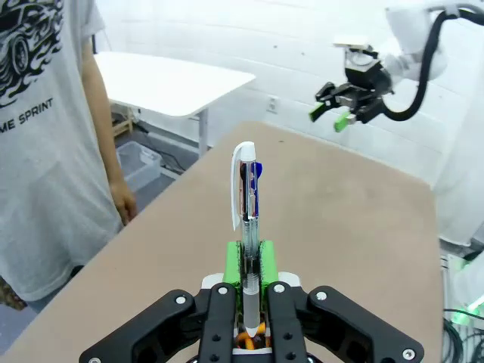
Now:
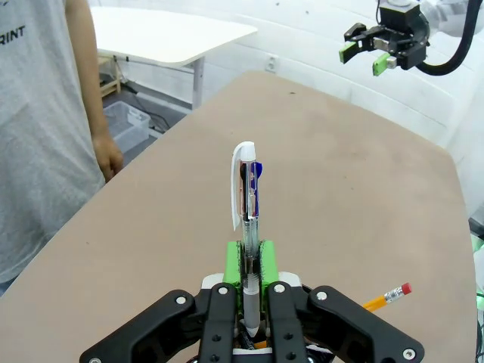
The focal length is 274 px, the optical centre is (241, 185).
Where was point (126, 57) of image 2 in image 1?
[138, 109]
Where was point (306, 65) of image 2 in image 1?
[304, 104]
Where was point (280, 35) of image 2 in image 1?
[279, 77]
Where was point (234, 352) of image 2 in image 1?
on the gripper
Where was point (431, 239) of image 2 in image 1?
[392, 264]
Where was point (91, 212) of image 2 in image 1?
[111, 245]
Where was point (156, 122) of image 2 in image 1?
[166, 160]
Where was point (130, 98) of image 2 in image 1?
[142, 138]
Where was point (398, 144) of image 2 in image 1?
[372, 180]
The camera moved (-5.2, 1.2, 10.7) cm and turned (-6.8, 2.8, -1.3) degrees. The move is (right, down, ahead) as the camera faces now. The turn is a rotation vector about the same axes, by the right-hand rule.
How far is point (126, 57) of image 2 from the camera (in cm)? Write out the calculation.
Same point in image 1: (138, 109)
Lens distortion: too large to triangulate
Estimated depth ≈ 70.1 cm
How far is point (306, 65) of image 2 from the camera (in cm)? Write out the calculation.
Same point in image 1: (304, 104)
Lens distortion: too large to triangulate
Estimated depth ≈ 145.3 cm
